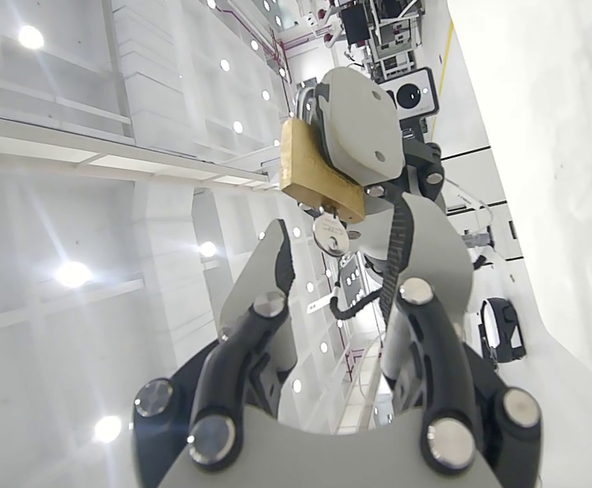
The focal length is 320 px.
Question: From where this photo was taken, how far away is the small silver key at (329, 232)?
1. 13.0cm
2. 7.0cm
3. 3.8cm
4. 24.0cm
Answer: 1

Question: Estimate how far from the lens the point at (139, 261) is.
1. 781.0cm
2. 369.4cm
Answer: 2

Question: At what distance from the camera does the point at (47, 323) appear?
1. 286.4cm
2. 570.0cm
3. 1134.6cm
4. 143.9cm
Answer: 1

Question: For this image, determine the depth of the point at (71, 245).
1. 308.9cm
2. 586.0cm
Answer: 1

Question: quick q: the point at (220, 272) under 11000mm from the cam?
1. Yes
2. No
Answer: 1

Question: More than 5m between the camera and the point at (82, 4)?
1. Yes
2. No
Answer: 2

